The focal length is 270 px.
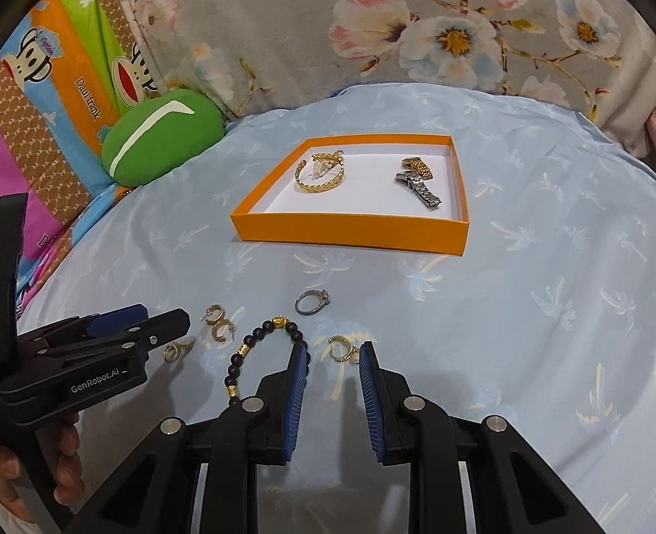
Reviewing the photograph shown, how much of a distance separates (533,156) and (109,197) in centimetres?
89.3

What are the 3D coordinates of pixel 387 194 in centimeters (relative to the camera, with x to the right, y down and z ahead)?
(6.2, -7.8, 27.9)

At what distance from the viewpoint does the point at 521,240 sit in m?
0.194

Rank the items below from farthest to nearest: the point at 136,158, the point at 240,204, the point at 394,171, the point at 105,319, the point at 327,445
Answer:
1. the point at 136,158
2. the point at 394,171
3. the point at 240,204
4. the point at 105,319
5. the point at 327,445

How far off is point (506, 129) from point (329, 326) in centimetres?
43.7

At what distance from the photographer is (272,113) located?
59.4 centimetres

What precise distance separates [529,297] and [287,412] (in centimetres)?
17.7

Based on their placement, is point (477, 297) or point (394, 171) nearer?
point (477, 297)

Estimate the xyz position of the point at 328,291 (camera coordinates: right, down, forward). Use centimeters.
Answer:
(0.1, 1.8, 19.7)

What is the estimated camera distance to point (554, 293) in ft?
0.493

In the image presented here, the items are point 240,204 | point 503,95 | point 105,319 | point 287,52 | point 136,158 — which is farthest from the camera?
point 136,158

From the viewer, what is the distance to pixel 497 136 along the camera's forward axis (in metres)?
0.340

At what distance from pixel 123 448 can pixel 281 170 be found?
1.084ft

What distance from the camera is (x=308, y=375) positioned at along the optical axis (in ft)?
0.499

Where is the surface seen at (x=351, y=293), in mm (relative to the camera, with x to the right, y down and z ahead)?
(17, 19, 191)

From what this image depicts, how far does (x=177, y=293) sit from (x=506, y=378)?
27.0 centimetres

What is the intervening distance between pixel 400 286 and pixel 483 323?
2.51 inches

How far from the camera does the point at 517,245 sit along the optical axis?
191mm

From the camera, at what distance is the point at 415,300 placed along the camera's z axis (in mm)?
176

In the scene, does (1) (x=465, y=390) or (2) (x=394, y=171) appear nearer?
(1) (x=465, y=390)

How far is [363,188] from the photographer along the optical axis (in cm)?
29.6

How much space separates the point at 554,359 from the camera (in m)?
0.118

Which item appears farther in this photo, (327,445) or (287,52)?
(287,52)
